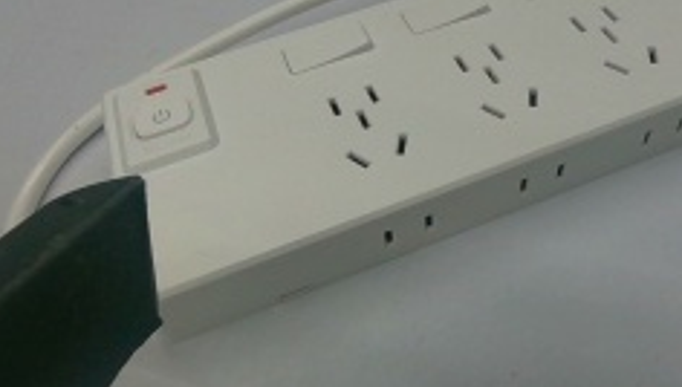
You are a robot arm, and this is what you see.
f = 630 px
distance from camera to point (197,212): 18.0 centimetres
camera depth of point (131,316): 8.5 centimetres
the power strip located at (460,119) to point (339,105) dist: 3.8 centimetres
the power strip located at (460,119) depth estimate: 18.6 centimetres
